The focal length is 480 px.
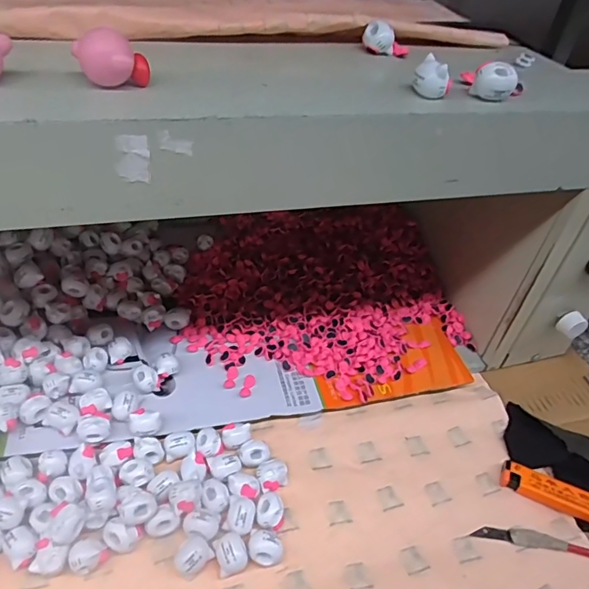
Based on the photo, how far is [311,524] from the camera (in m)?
0.375

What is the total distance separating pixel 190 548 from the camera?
13.31 inches

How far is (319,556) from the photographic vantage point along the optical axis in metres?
0.360

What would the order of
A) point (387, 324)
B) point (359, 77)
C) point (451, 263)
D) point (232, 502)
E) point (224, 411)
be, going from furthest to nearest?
1. point (451, 263)
2. point (387, 324)
3. point (224, 411)
4. point (232, 502)
5. point (359, 77)

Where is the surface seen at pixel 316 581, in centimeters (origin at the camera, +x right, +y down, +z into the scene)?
(1.6, 20.5, 34.8)

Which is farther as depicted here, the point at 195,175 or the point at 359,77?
the point at 359,77

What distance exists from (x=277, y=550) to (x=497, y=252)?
1.173 feet

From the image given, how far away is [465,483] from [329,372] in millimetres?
148

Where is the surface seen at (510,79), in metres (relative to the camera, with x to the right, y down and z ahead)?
(0.134, -0.133, 0.300)

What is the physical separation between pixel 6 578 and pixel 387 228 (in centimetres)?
48.7

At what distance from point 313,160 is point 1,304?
12.03 inches

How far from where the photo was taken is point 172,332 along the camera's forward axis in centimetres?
48.4

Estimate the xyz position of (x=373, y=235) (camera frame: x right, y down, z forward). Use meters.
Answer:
(0.096, -0.073, 0.592)

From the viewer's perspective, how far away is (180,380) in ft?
1.452

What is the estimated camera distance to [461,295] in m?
0.571

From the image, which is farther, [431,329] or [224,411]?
[431,329]

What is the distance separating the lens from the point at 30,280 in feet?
1.431

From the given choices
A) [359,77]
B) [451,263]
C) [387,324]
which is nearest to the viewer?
[359,77]

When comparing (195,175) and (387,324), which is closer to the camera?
(195,175)

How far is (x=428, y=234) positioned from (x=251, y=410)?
0.986 ft

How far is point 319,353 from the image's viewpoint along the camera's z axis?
47.6 centimetres

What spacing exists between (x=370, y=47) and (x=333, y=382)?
0.286m

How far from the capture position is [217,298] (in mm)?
514
